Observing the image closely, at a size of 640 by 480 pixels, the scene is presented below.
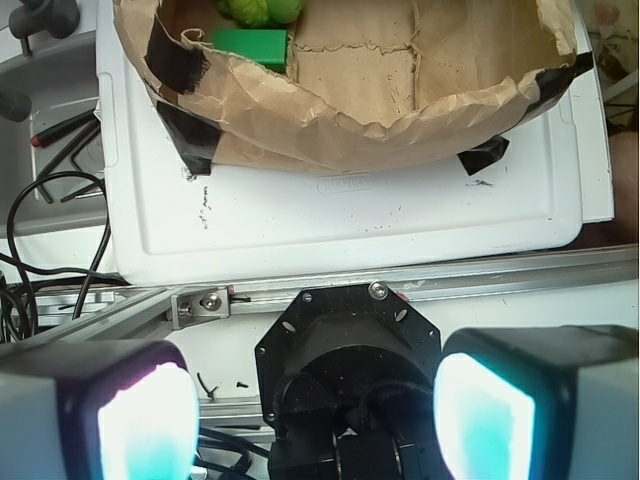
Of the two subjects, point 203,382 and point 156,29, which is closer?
point 156,29

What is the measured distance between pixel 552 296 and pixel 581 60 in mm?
214

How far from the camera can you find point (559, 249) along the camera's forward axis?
0.914 feet

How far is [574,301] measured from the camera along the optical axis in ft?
0.92

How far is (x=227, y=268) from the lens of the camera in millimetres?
279

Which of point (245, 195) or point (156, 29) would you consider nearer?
point (156, 29)

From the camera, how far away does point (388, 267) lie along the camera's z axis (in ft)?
0.91

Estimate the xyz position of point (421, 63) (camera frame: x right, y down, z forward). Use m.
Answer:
(0.097, -0.150, 0.266)

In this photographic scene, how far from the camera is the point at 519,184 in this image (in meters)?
0.27

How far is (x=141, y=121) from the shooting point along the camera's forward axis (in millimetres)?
273

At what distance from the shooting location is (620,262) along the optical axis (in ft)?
0.89

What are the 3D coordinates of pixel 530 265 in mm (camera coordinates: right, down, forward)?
(195, 18, 274)

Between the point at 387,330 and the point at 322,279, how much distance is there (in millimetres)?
66

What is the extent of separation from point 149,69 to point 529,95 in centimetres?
18.7

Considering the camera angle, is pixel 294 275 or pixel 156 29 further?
pixel 294 275

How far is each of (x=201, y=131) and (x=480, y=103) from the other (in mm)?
154

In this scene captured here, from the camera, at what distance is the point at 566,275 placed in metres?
0.27
